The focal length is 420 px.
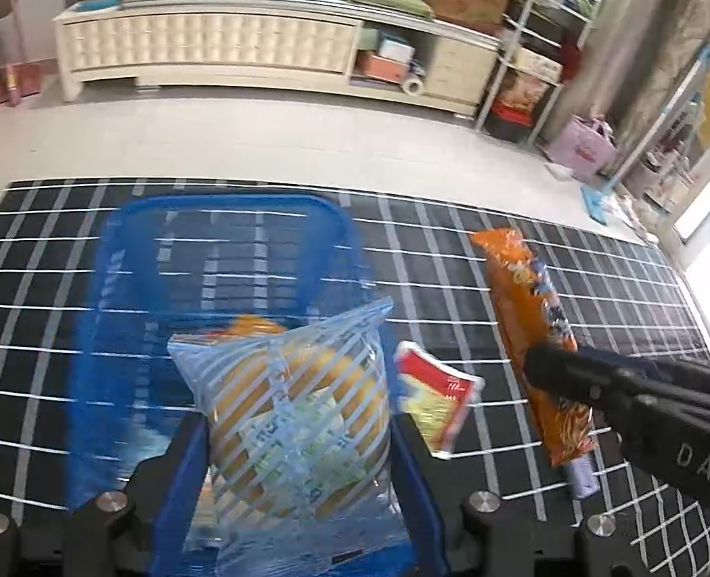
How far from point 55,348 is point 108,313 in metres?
0.146

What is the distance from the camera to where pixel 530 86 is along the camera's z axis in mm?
1550

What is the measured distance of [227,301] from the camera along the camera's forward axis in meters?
0.371

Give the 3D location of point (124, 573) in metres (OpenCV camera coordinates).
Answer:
(-0.038, 0.050, 0.051)

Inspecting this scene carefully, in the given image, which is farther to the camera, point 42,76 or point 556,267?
point 42,76

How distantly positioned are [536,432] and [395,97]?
1.540m

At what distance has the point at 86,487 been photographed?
151mm

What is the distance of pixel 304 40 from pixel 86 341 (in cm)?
149.3

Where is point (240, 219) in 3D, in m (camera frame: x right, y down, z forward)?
(-0.085, -0.052, 0.300)

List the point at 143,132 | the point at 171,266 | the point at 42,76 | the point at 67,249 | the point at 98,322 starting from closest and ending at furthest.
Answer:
1. the point at 98,322
2. the point at 171,266
3. the point at 67,249
4. the point at 143,132
5. the point at 42,76

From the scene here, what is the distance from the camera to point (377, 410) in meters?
0.110

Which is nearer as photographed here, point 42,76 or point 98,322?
point 98,322

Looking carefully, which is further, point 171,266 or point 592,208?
point 592,208

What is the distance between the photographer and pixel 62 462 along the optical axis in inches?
9.78

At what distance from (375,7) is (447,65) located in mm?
382

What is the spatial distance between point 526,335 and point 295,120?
143.1 cm

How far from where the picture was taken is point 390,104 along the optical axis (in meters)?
1.675

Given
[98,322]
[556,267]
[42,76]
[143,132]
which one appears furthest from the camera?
[42,76]

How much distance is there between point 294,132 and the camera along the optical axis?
4.501 ft

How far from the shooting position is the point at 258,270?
1.143 feet

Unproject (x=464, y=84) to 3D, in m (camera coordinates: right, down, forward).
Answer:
(0.495, -0.873, 1.594)

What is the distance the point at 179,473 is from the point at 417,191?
52.06 inches

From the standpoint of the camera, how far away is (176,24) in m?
1.168
